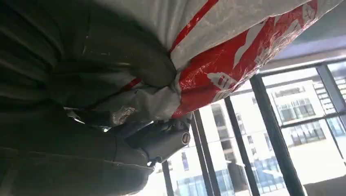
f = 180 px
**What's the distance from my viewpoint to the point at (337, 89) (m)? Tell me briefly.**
It's 3.00 m away.

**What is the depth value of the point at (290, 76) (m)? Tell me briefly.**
Its depth is about 3.15 m.

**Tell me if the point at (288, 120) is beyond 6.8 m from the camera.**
no

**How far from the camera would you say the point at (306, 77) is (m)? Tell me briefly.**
It's 3.13 m away.

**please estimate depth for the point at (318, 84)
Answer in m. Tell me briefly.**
It's roughly 3.09 m from the lens.

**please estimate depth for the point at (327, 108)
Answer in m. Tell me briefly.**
Its depth is about 2.98 m.

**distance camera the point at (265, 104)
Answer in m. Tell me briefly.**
Somewhere near 2.94 m.

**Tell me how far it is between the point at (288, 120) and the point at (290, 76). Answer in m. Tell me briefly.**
Looks like 0.81 m.

